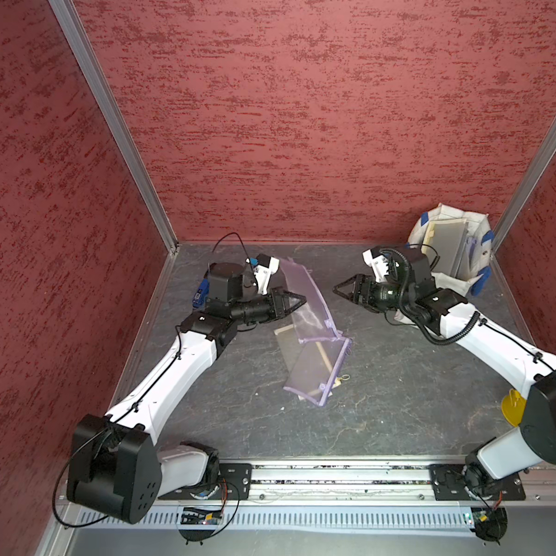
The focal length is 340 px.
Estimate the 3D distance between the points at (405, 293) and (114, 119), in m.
0.87
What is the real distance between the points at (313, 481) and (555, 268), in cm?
86.2
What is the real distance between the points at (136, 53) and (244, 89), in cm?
25.4
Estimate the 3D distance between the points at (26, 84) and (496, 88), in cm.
103.7
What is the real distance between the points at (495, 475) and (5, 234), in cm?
99.9
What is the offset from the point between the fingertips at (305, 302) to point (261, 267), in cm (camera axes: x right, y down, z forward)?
-9.3, -8.0, -4.9
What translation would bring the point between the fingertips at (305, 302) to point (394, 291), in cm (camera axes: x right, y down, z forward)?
19.2, -2.8, -5.1
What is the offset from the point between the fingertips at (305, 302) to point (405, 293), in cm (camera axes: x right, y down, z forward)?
20.1, -2.6, -11.3
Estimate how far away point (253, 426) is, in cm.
83.5
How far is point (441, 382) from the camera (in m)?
0.91
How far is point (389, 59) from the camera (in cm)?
78.7
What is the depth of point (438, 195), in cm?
110.1
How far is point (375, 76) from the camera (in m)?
0.82
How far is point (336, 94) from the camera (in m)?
0.85
